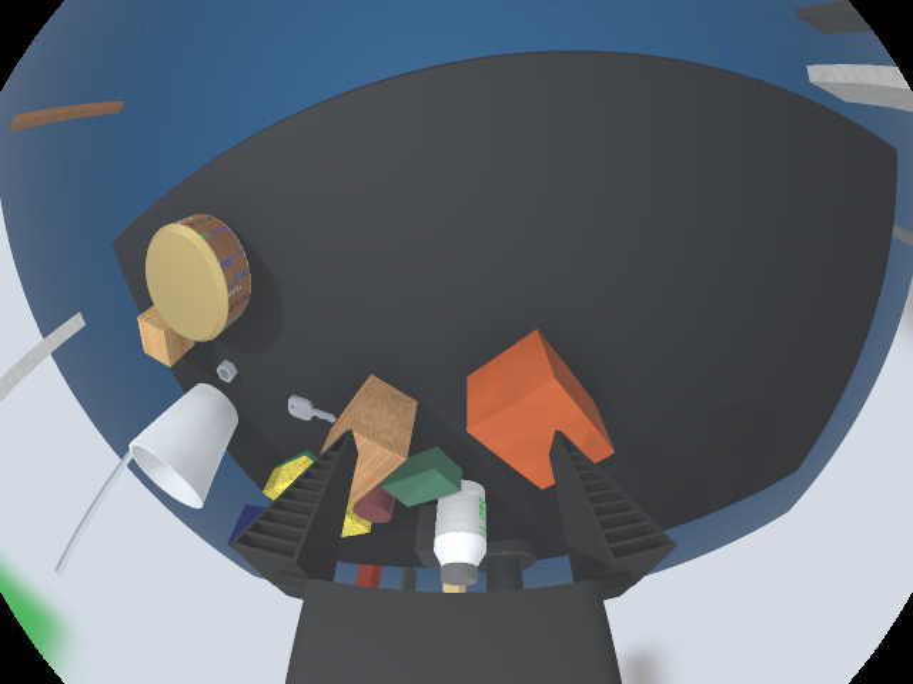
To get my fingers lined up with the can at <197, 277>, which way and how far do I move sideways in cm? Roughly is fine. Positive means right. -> -16
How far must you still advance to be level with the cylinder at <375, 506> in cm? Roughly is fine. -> 5
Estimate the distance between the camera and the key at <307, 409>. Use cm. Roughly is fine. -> 24
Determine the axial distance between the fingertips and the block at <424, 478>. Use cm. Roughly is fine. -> 6
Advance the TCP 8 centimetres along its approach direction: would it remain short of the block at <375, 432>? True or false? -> false
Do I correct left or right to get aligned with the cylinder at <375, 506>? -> left
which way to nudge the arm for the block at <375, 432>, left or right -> left
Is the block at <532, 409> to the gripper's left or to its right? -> right
